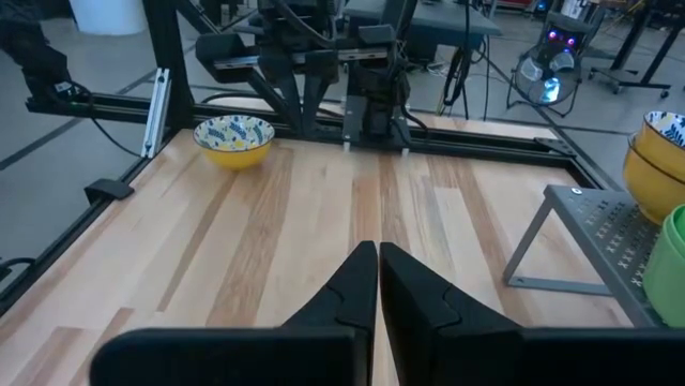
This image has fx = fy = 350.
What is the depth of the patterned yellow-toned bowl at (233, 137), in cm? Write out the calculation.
True span: about 12.0 cm
Edges: (196, 127), (267, 151)
Span in pixels = sqrt((267 - 196)^2 + (151 - 127)^2) = 75 px
Distance from the camera = focal length * true span / span in pixels = 350 * 12.0 / 75 = 56.0 cm
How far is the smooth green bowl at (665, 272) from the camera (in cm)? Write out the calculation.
True span: about 5.9 cm
Edges: (664, 223), (664, 320)
Span in pixels = 320 - 223 = 97 px
Distance from the camera = focal length * true span / span in pixels = 350 * 5.9 / 97 = 21.3 cm
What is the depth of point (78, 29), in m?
3.693
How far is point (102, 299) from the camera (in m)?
0.345
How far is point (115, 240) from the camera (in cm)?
40.8
